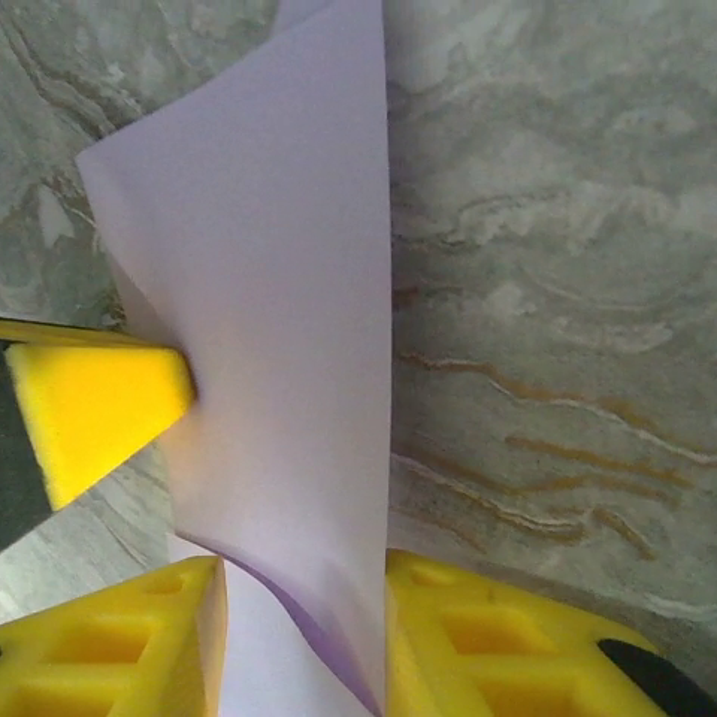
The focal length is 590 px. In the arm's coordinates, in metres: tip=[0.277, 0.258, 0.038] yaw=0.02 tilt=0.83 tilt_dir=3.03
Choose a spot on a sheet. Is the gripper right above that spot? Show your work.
Sheet: at (277, 269)
Going straight down, the gripper lands at: (383, 523)
Offset right in the image ≈ -0.025 m
Offset up in the image ≈ 0.045 m
Image right, in the arm's axes = (cos(yaw), sin(yaw)) = (cos(0.02), sin(0.02)) = (1.000, 0.020)
Image up, in the arm's axes = (-sin(yaw), cos(yaw)) = (-0.020, 1.000)
Move = offset right × image right + offset up × image up = -0.025 × (1.000, 0.020) + 0.045 × (-0.020, 1.000) = (-0.026, 0.044) m
Target = tip + move = (0.277, 0.258) + (-0.026, 0.044) = (0.251, 0.302) m
Distance to move = √((-0.026)² + 0.044²) = 0.051 m
Lined up (within 0.02 m)? 0.051 ≥ 0.02, so no
